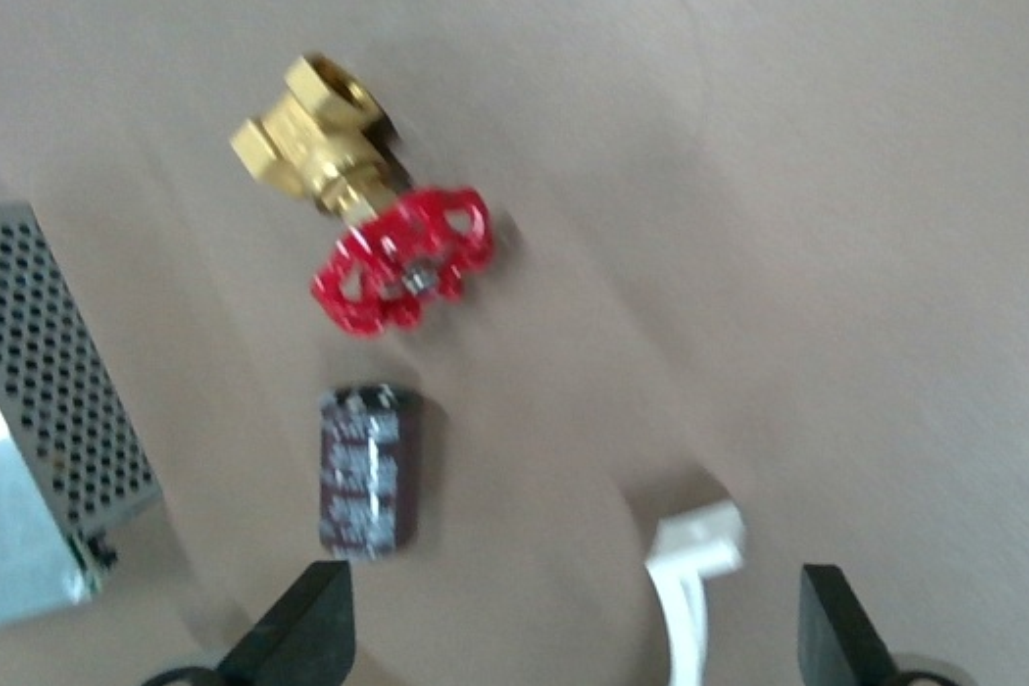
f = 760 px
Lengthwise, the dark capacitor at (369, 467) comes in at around five centimetres.
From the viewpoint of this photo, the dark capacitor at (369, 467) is twenty-two centimetres away.
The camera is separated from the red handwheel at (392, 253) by nineteen centimetres.
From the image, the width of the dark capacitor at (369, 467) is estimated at three centimetres.
